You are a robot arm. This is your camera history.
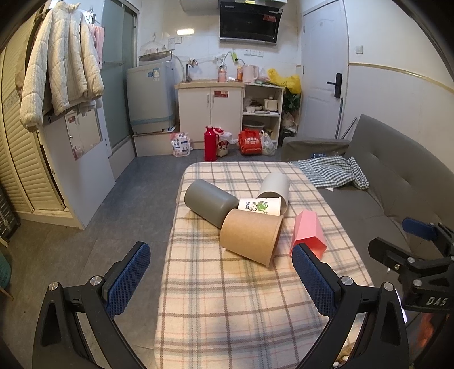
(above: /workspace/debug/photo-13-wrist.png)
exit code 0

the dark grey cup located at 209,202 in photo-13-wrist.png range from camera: 32.7 cm
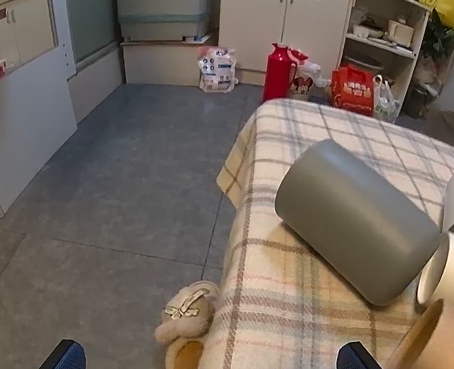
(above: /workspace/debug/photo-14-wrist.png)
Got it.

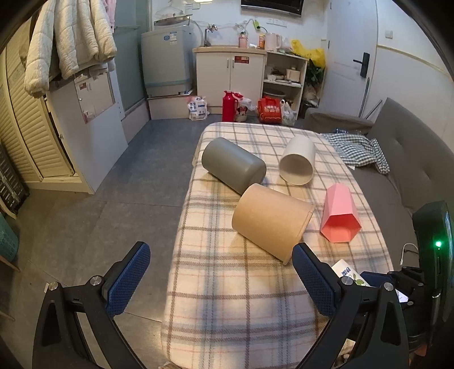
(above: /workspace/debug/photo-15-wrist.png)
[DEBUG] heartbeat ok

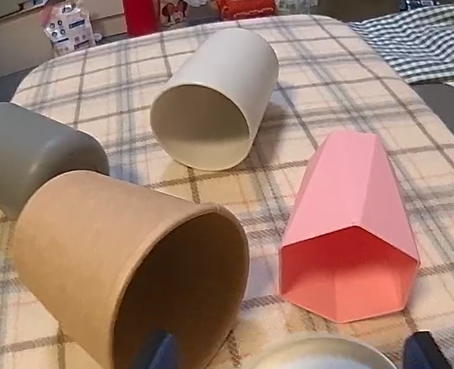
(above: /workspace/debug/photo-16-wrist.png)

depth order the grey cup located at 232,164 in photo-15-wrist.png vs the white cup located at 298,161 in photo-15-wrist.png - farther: the white cup
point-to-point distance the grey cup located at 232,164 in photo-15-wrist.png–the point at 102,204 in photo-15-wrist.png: 103.0 cm
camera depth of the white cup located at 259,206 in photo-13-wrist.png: 32.0 cm
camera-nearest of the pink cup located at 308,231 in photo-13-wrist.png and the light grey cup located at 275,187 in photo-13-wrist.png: the pink cup
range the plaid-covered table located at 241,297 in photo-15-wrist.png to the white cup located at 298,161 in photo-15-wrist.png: 26.8 cm
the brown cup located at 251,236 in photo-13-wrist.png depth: 25.1 cm
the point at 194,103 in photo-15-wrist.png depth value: 162.3 cm
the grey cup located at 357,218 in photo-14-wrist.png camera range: 16.9 cm
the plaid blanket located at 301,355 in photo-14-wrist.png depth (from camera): 15.5 cm
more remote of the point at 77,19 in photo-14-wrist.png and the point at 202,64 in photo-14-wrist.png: the point at 202,64 in photo-14-wrist.png
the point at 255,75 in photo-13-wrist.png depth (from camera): 163.1 cm
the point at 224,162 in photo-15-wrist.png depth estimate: 28.3 cm
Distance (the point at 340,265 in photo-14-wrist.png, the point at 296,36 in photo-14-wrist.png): 172.6 cm
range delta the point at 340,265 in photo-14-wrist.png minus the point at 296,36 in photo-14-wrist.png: -142.7 cm
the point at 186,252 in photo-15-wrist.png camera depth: 23.3 cm
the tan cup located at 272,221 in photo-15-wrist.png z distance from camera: 18.8 cm
